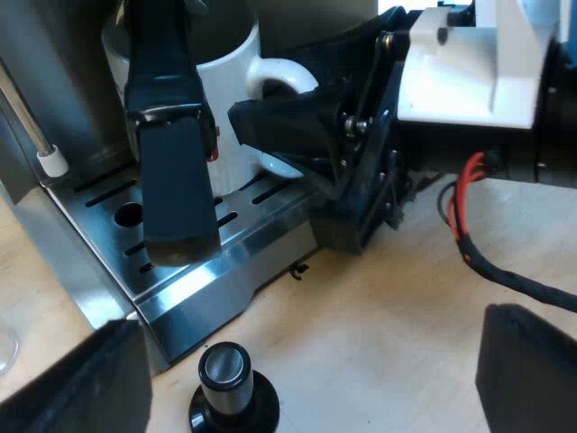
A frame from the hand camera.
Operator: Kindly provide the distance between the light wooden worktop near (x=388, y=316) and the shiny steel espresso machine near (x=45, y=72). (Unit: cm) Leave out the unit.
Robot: 25
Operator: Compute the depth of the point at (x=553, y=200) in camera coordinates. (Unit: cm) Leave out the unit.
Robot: 41
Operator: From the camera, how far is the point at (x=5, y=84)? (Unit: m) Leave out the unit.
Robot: 0.27
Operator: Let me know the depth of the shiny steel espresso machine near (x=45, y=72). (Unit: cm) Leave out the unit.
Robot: 30
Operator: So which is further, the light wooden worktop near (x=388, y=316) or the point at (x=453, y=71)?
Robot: light wooden worktop near (x=388, y=316)
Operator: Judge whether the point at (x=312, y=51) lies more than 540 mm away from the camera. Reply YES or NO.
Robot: NO.
